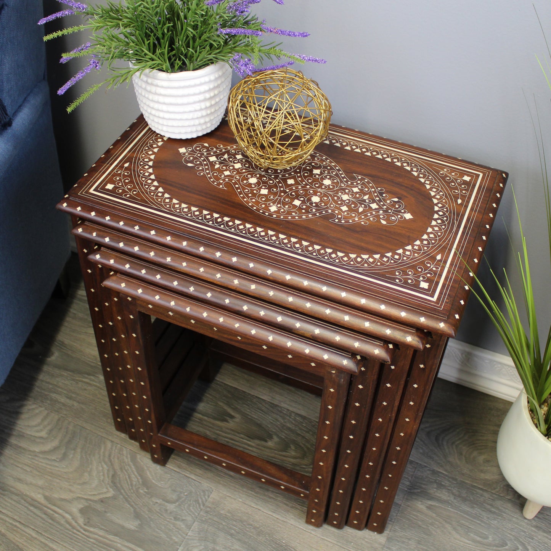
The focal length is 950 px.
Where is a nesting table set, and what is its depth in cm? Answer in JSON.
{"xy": [283, 293], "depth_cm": 111.5}
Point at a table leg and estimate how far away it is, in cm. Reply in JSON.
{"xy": [105, 337], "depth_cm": 131.7}
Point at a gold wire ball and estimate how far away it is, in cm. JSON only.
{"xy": [278, 117], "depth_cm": 115.6}
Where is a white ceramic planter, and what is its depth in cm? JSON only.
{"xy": [184, 99], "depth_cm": 119.7}
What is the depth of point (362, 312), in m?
1.097
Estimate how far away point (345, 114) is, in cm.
136.4
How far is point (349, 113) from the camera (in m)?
1.361
